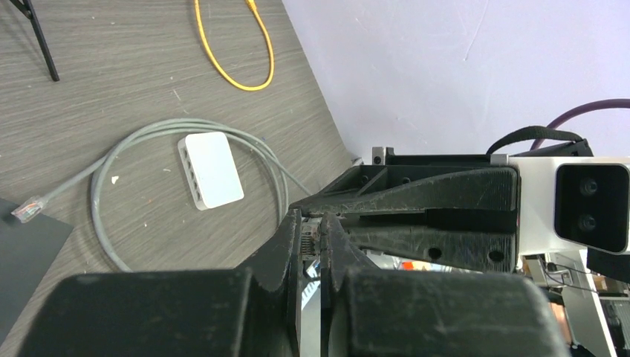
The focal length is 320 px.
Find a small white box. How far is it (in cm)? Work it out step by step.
Position in the image: (204, 150)
Edges: (199, 133), (221, 205)
Apparent size = sqrt((221 - 199)^2 + (205 - 133)^2) = 75 px
Real size ≈ 10.3 cm
Distance = focal length * real size / apparent size = 320 * 10.3 / 75 = 43.9 cm
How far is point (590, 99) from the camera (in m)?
0.569
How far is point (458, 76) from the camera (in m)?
0.645
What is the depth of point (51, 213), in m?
0.314
